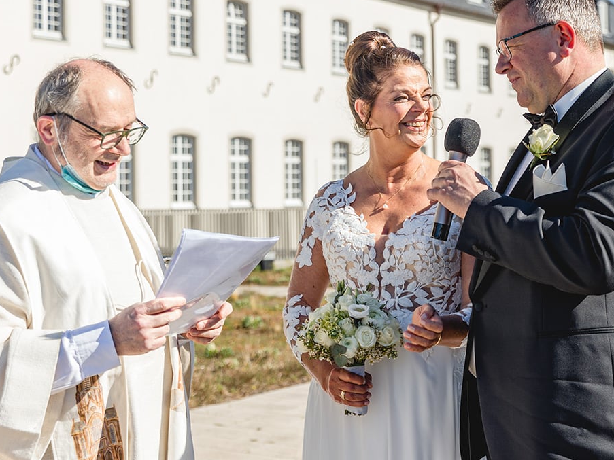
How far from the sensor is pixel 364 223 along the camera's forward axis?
149 inches

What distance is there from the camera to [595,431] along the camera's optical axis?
8.66ft

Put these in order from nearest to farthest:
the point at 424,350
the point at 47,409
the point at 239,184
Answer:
1. the point at 47,409
2. the point at 424,350
3. the point at 239,184

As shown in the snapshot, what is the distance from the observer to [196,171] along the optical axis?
27480 millimetres

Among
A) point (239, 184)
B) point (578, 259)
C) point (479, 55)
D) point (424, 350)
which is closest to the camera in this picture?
point (578, 259)

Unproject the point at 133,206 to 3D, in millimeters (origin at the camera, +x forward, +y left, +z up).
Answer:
(3553, 632, 86)

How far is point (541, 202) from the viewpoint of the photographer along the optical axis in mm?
2767

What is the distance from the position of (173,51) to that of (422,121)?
23646mm

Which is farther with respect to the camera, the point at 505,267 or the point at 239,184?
the point at 239,184

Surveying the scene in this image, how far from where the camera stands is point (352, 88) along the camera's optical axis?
12.8 ft

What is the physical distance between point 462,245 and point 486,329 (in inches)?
11.6

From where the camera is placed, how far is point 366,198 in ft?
12.8

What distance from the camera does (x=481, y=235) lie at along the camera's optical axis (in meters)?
2.70

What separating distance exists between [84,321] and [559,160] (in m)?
1.51

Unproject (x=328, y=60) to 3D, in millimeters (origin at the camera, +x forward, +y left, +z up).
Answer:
(31659, -718, 5608)

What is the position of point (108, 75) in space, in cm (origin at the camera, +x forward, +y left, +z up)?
(319, 65, 51)

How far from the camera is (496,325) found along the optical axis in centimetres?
284

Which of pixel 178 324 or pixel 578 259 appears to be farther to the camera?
pixel 178 324

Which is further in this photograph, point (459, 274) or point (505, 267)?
point (459, 274)

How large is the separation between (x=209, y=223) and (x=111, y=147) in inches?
967

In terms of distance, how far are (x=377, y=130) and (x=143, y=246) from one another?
3.46ft

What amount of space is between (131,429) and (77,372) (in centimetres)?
35

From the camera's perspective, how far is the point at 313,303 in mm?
4069
